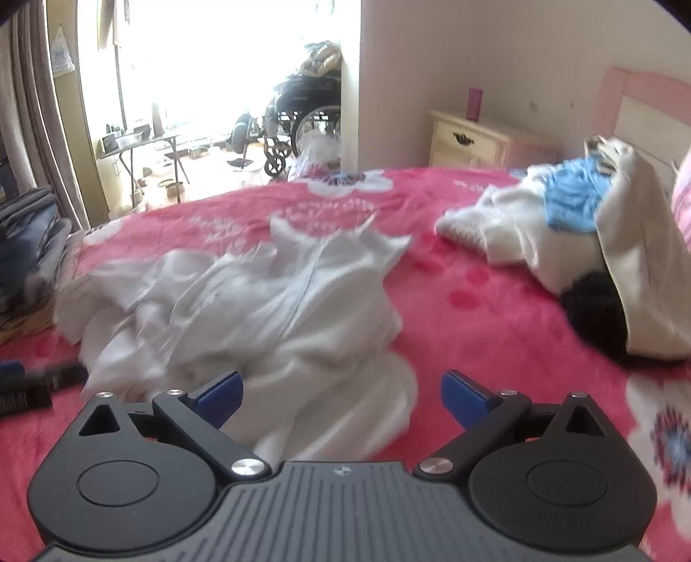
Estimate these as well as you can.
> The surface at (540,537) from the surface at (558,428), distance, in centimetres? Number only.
3.8
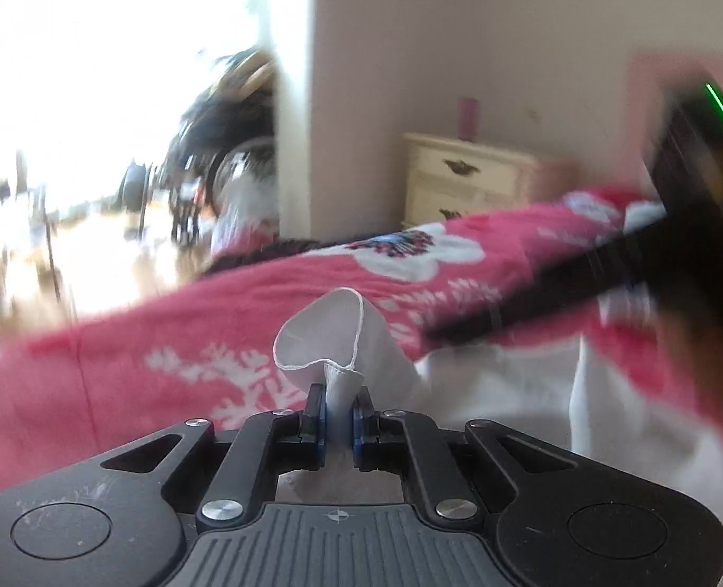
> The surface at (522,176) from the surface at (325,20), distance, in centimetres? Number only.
87.3
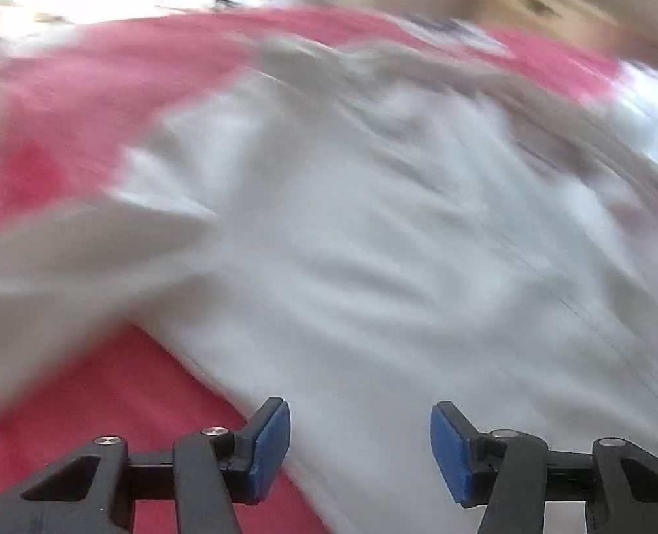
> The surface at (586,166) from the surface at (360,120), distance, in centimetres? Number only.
22.2
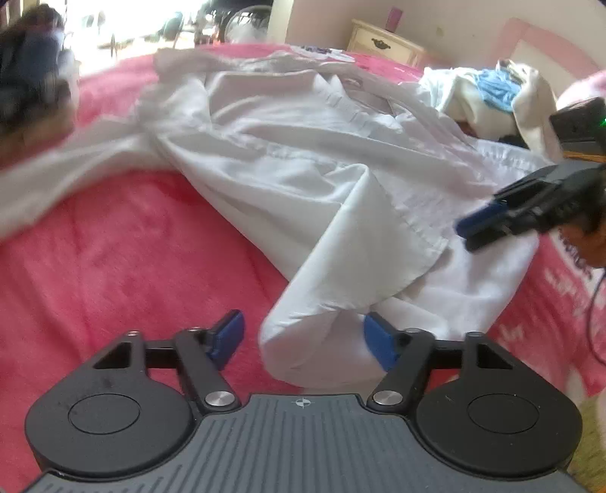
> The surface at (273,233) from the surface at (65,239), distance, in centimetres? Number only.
18.6
